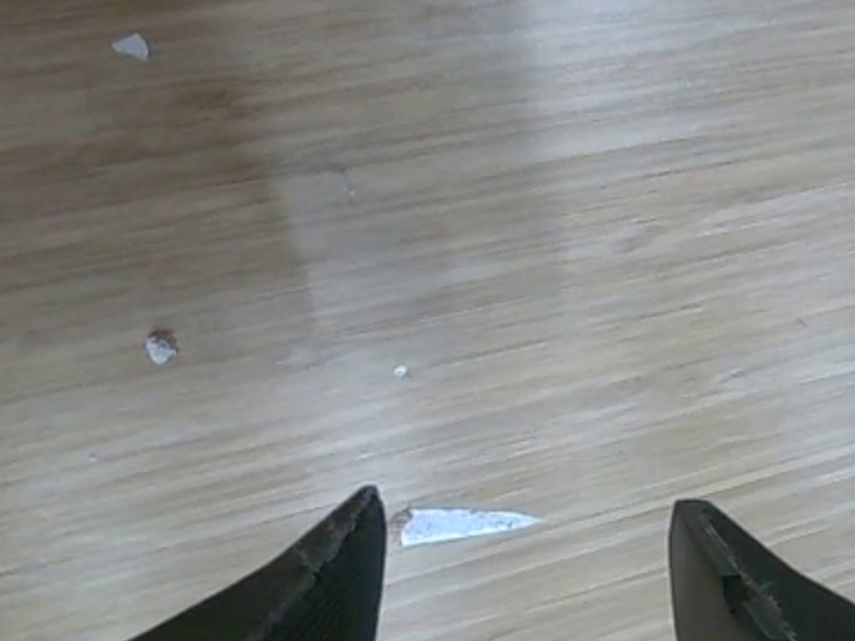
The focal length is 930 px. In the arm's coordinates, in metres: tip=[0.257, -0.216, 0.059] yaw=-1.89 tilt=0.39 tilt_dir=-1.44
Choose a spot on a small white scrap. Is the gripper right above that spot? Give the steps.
Small white scrap: pixel (428, 527)
Spot straight below the gripper: (450, 337)
Offset right in the picture ≈ -0.008 m
Offset up in the picture ≈ -0.055 m
Picture right, in the arm's axes = (cos(yaw), sin(yaw)) = (cos(-1.89), sin(-1.89)) = (-0.314, -0.949)
Picture up, in the arm's axes = (-sin(yaw), cos(yaw)) = (0.949, -0.314)
Move = offset right × picture right + offset up × picture up = -0.008 × (-0.314, -0.949) + (-0.055) × (0.949, -0.314) = (-0.050, 0.025) m
Goal = tip + move = (0.257, -0.216) + (-0.050, 0.025) = (0.207, -0.191) m
Length of the move = √((-0.050)² + 0.025²) = 0.056 m
Lined up (within 0.02 m)? 0.056 ≥ 0.02, so no
